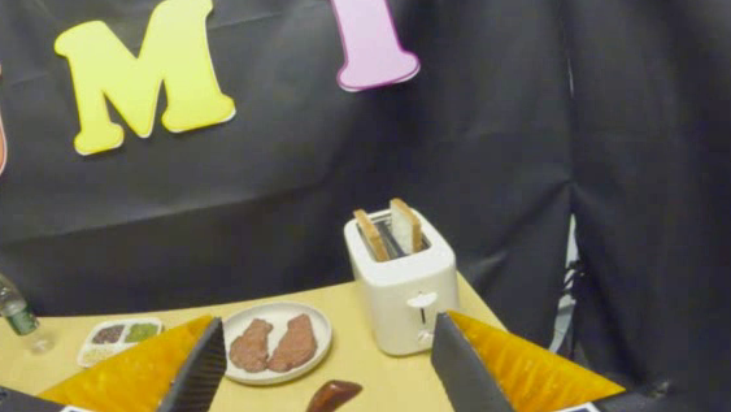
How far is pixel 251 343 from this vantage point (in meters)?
0.626

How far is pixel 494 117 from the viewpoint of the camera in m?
0.885

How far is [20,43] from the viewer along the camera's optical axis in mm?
612

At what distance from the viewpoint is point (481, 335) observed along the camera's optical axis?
13.3 cm

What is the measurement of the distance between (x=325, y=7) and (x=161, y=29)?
0.342 metres

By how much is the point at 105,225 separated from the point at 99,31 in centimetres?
47.5

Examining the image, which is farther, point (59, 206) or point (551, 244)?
point (551, 244)

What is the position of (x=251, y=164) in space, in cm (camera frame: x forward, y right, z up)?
(81.2, -22.8, 9.2)

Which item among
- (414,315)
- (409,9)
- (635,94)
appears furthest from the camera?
(409,9)

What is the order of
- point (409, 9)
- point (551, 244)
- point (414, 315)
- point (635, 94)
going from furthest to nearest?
point (551, 244) → point (409, 9) → point (635, 94) → point (414, 315)

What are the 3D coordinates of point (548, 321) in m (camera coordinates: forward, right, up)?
(1.131, 0.552, -0.402)

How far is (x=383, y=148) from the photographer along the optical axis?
0.862 m

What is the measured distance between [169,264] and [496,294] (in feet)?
2.651

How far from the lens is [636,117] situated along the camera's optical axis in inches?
27.30

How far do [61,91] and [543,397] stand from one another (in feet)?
3.118

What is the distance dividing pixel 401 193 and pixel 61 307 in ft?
2.874

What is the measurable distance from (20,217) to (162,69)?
522mm

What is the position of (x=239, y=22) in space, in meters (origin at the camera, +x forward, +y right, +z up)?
(0.733, -0.246, 0.411)

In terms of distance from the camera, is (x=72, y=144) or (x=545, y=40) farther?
(x=545, y=40)

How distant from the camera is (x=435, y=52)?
2.716 feet

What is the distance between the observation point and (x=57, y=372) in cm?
55.4

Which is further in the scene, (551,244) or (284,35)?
(551,244)

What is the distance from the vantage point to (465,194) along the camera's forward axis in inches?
36.96
